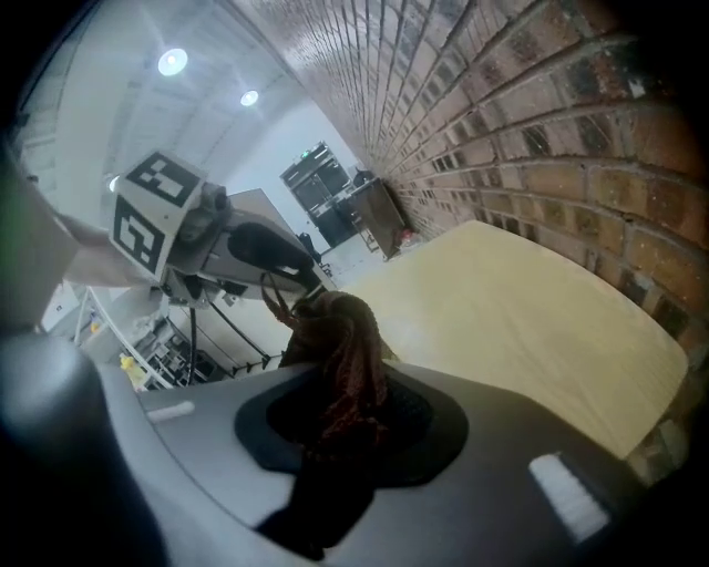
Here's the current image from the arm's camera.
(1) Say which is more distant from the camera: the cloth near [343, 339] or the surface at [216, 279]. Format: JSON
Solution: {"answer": "surface at [216, 279]"}
